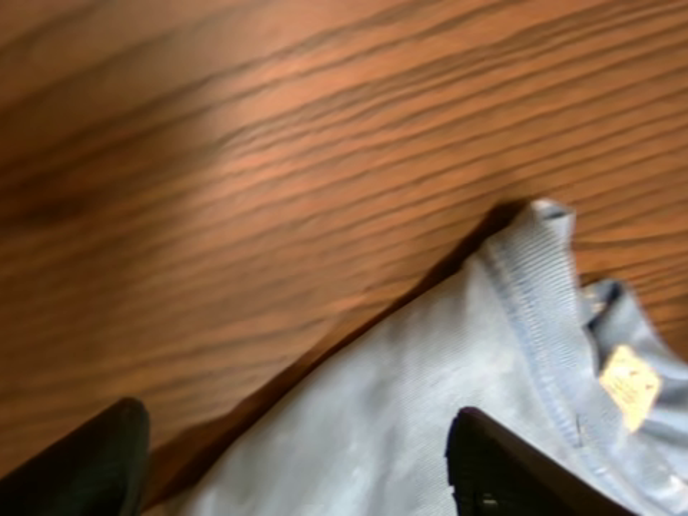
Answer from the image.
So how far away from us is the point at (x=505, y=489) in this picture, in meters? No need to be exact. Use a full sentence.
The distance between the lens and the point at (x=505, y=489) is 0.07 meters.
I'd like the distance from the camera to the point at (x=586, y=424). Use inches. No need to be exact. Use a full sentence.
The range from the camera to the point at (x=586, y=424) is 7 inches.
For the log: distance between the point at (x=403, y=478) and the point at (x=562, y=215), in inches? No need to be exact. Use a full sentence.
The distance of the point at (x=403, y=478) from the point at (x=562, y=215) is about 4 inches.
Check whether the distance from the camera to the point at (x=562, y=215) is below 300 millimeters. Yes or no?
Yes.
